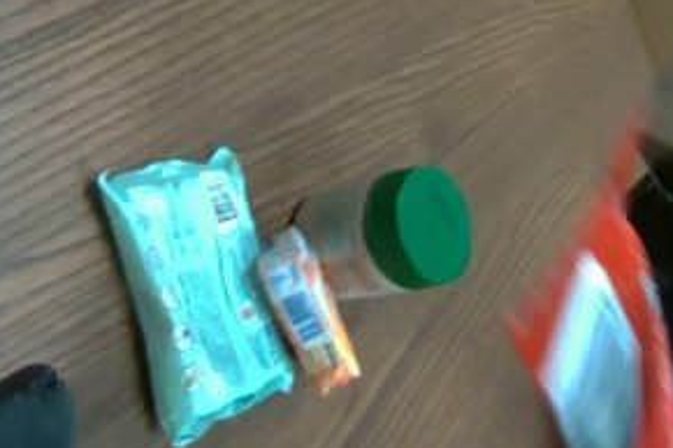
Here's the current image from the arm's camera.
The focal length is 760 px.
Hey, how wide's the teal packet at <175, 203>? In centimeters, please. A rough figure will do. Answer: 6 centimeters
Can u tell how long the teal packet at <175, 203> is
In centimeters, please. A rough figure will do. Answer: 13 centimeters
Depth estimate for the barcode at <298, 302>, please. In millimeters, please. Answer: 372 millimeters
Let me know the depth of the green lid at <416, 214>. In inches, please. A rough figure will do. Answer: 16 inches
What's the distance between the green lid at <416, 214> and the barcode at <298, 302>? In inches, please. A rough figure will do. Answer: 3 inches
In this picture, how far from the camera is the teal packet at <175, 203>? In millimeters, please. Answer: 364 millimeters
